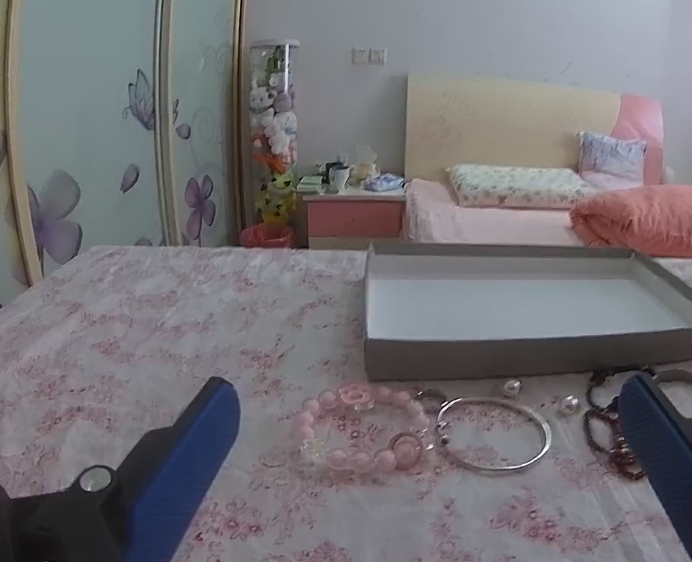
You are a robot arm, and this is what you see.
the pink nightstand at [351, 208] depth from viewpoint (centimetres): 209.8
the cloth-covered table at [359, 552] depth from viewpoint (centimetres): 19.2
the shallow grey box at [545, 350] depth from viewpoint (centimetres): 30.5
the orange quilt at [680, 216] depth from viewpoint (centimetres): 111.6
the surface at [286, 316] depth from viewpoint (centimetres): 42.1
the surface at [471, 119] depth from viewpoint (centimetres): 216.0
